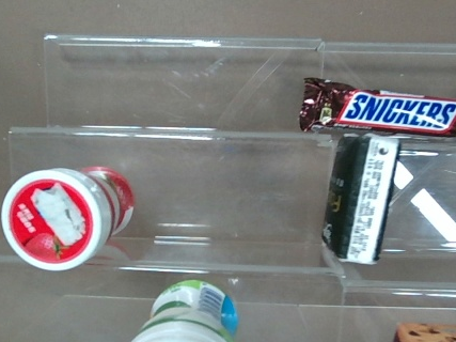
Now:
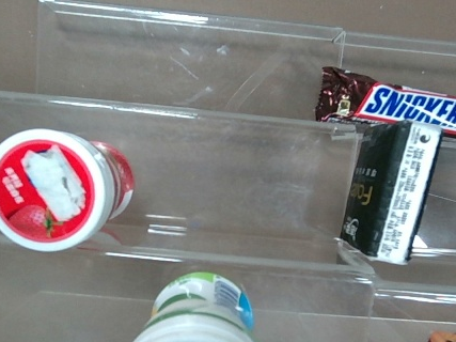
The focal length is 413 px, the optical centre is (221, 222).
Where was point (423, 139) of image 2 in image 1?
[382, 151]
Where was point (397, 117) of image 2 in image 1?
[376, 120]
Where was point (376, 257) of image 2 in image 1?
[346, 258]
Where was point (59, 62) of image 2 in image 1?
[66, 90]
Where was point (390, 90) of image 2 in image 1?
[368, 96]
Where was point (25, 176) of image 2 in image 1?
[35, 210]
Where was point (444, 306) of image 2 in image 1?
[414, 297]
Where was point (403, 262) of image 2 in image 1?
[371, 262]
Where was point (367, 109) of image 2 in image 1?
[347, 115]
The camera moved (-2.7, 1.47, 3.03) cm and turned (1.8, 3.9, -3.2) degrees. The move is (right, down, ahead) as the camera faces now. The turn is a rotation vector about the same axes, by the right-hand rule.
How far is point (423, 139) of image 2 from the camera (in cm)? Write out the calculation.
In image 1: (382, 151)
Lens distortion: small
With the camera's turn undone = (382, 151) rotated by (-1.8, -3.9, 3.2) degrees = (353, 174)
Parallax in x = 353 - 423 = -70 px
Pixels from centre = 353 - 221 = 132 px
Depth = (focal length · move right - pixels from centre · move ahead) / parallax = (413 · (-2.7) - 132 · 3.03) / (-70) = (-1115.1 - 399.96) / (-70) = -1515.06 / (-70) = 21.6 cm
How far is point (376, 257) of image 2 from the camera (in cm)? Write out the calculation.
In image 1: (346, 258)
Lens distortion: small
With the camera's turn undone = (346, 258) rotated by (-1.8, -3.9, 3.2) degrees = (314, 276)
Parallax in x = 314 - 376 = -62 px
Pixels from centre = 314 - 221 = 93 px
Depth = (focal length · move right - pixels from centre · move ahead) / parallax = (413 · (-2.7) - 93 · 3.03) / (-62) = (-1115.1 - 281.79) / (-62) = -1396.89 / (-62) = 22.5 cm
